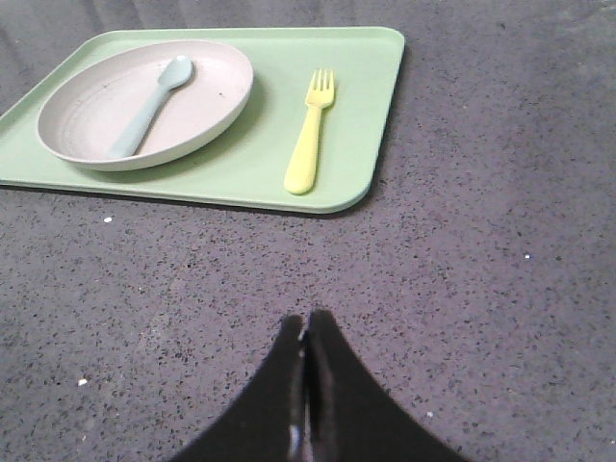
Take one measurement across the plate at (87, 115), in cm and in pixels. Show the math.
Physical span ~ 19.0 cm
Edge pixels: (41, 141), (252, 71)
Span in pixels = sqrt((252 - 41)**2 + (141 - 71)**2) = 222 px
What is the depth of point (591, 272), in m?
0.276
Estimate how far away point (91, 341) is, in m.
0.290
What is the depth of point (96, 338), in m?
0.291
